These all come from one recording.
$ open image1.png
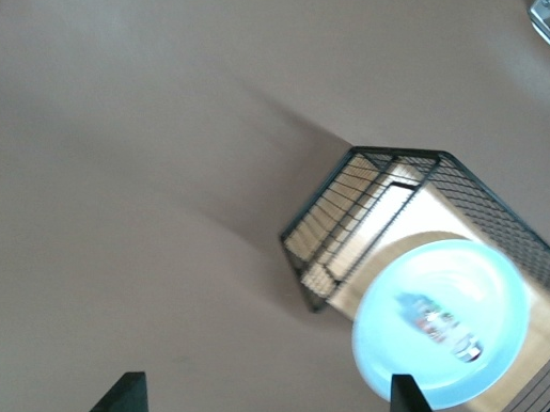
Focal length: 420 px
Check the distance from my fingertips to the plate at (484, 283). ~337mm
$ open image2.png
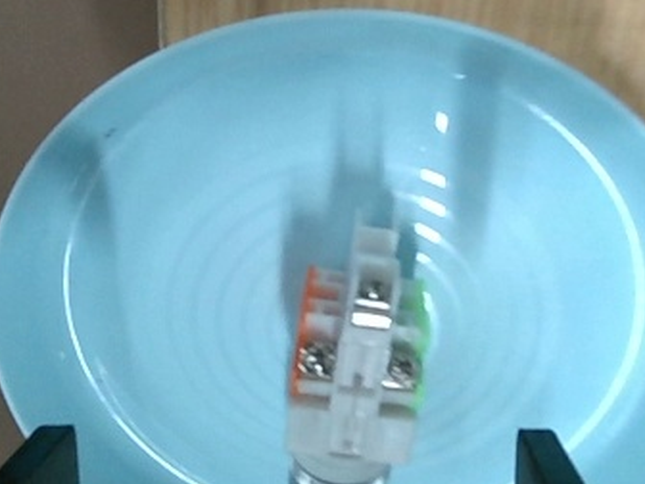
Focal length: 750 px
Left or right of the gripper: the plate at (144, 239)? Left
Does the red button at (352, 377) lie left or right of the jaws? Right
